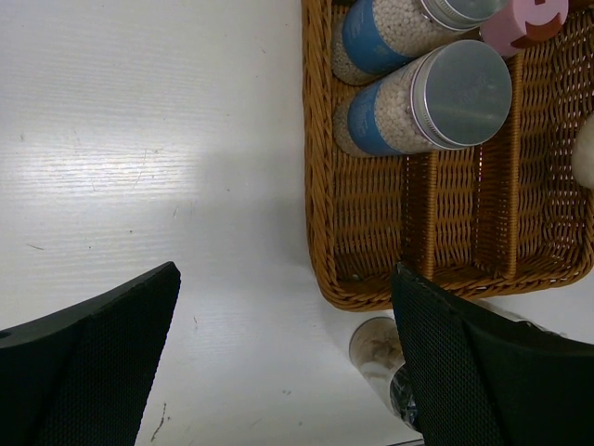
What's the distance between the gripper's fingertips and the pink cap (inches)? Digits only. 9.8
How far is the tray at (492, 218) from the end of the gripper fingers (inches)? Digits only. 11.4
